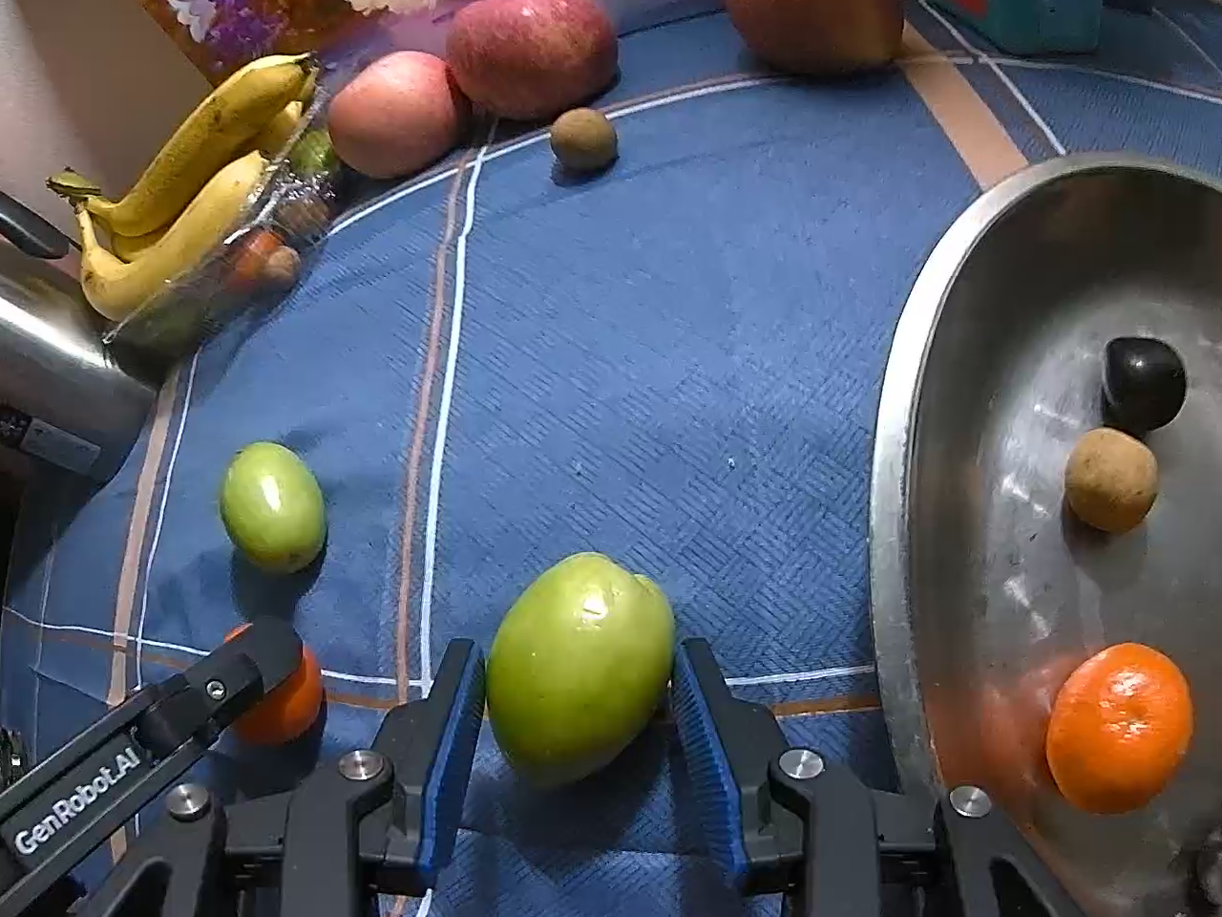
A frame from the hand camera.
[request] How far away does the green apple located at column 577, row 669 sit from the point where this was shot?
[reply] Around 4.2 in.
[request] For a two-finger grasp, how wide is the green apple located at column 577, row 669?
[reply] Around 1.4 in.
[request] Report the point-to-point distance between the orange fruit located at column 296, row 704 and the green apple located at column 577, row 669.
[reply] Around 4.0 in.
